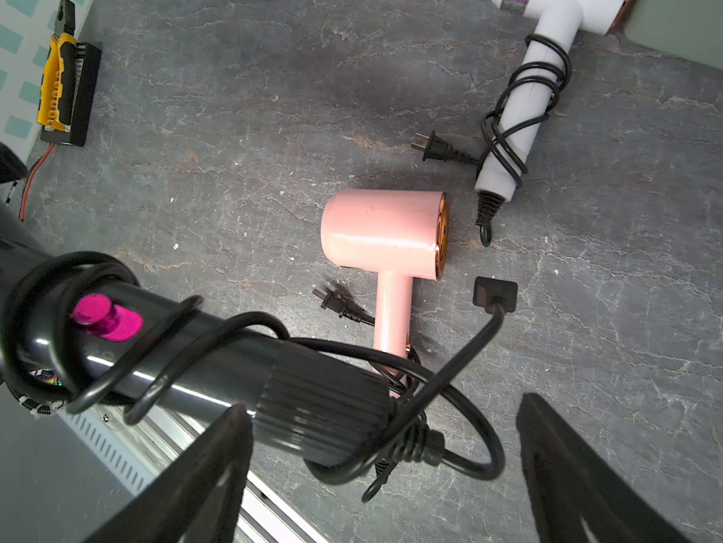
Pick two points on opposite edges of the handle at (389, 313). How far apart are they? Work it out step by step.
Real size ≈ 3.2 cm
Edges: (376, 313), (410, 315)
Size in pixels = sqrt((410 - 376)^2 + (315 - 313)^2) = 34 px
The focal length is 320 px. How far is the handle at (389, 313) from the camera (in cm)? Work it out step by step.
Distance from the camera = focal length * real size / size in pixels = 320 * 3.2 / 34 = 30.1 cm
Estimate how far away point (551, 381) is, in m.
0.297
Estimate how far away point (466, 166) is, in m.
0.332
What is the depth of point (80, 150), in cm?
48.3
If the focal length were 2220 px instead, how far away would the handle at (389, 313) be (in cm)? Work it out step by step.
Distance from the camera = focal length * real size / size in pixels = 2220 * 3.2 / 34 = 208.9 cm
